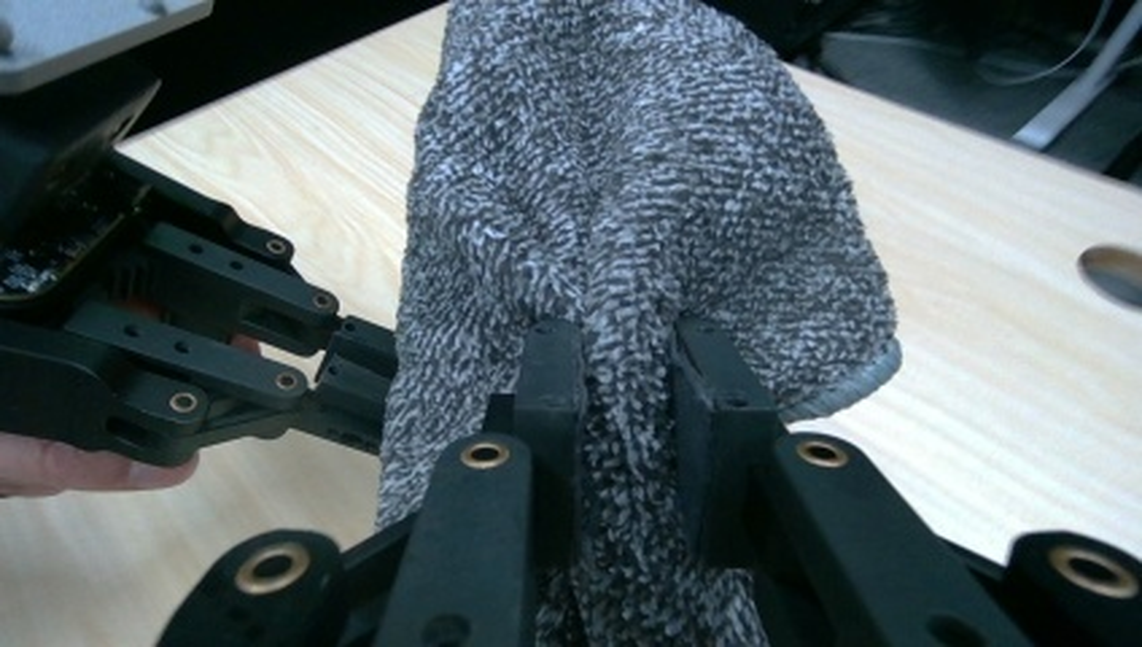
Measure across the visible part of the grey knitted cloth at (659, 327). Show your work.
Real size ≈ 10.4 cm
Endpoints: (399, 301), (897, 352)
Size in pixels = √((897 - 399)² + (352 - 301)²) = 501 px
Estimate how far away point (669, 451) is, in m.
0.088
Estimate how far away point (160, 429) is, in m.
0.133
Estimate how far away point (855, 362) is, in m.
0.112
